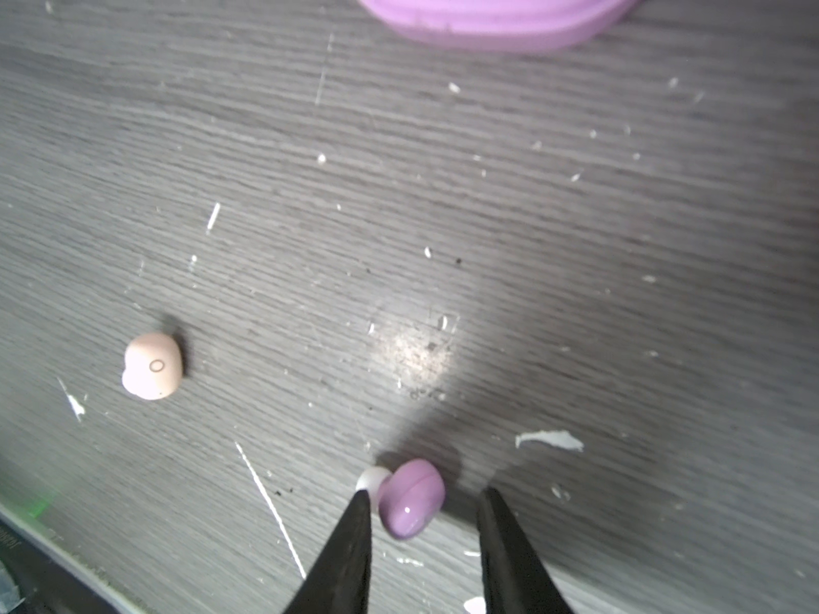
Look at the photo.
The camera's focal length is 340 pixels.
required lateral move for the pale peach earbud near <151, 367>:
left
the lilac earbud near <412, 497> sideways distance from gripper:
3 millimetres to the left
the pale peach earbud near <151, 367> forward offset from the gripper tips along the gripper's axis:
33 millimetres
